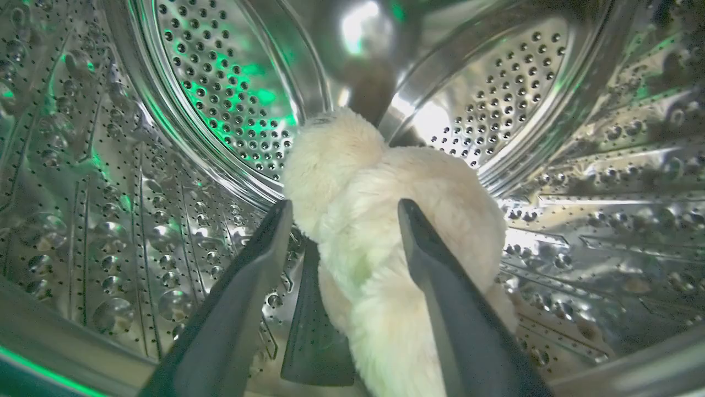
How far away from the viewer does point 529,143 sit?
0.341 metres

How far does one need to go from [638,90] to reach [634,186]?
0.329 ft

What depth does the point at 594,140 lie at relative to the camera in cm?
27.1

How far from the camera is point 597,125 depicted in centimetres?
27.4

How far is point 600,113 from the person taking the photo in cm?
27.5

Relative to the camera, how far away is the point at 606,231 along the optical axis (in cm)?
22.2

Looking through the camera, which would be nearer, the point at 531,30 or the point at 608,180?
the point at 608,180

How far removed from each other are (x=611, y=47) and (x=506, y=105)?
0.373ft

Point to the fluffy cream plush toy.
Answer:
[380, 220]

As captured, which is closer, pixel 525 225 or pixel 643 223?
pixel 643 223

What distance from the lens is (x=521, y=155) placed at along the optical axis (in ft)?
1.130

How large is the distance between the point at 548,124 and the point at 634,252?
0.624ft

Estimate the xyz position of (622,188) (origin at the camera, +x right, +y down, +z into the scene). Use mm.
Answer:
(242, -3, 226)

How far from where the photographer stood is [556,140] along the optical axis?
0.315 meters

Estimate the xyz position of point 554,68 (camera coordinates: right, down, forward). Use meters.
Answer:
(0.248, -0.149, 0.312)

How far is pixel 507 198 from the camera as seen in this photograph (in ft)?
1.105

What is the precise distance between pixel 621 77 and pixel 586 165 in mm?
97
